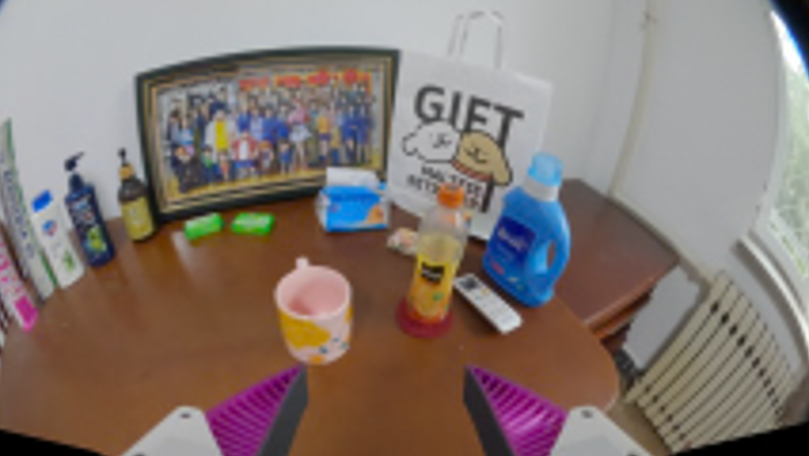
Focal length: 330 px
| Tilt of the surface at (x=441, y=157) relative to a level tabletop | 88° |
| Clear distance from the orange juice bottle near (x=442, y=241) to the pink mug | 8.0 centimeters |
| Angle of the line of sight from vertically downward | 58° |
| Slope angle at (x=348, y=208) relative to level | 75° |
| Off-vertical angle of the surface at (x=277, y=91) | 11° |
